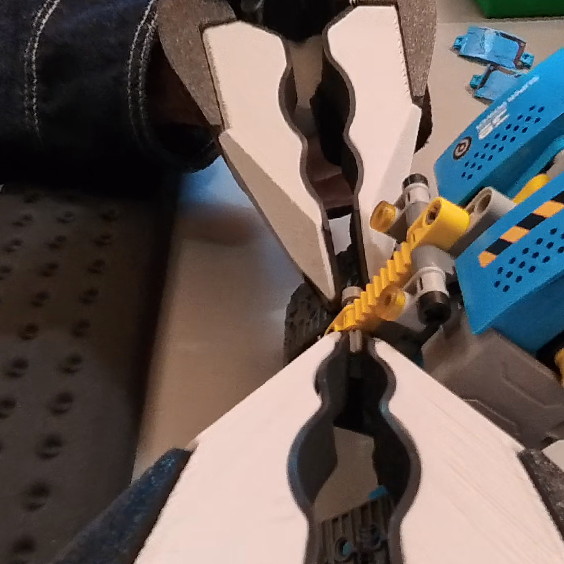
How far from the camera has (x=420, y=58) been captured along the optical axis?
19.0 centimetres

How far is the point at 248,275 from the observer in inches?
12.63

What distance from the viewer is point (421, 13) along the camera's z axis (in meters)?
0.200

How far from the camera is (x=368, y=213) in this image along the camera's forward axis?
164 mm

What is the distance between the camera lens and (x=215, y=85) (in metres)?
0.193

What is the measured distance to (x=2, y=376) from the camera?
0.254 meters

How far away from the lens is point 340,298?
0.162 m

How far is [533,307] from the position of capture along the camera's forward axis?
10.5 centimetres
